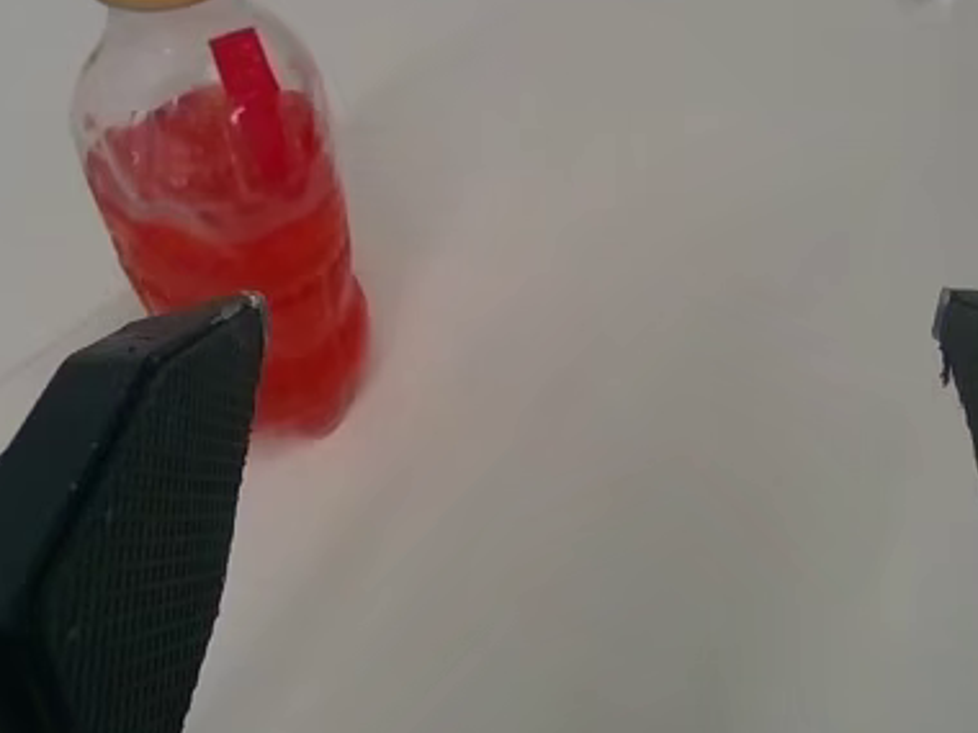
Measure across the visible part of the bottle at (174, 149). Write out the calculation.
Physical span ≈ 5.4 cm
Edges: (86, 168), (325, 118)
Span in the image = √((325 - 86)² + (168 - 118)²) = 244 px
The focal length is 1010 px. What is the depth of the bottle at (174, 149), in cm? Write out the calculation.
Depth = focal length · physical span / span in the image = 1010 · 5.4 / 244 = 22.4 cm
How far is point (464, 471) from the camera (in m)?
0.282
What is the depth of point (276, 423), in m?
0.276
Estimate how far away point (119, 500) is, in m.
0.067
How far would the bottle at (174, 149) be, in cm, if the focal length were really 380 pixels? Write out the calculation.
Depth = focal length · physical span / span in the image = 380 · 5.4 / 244 = 8.4 cm
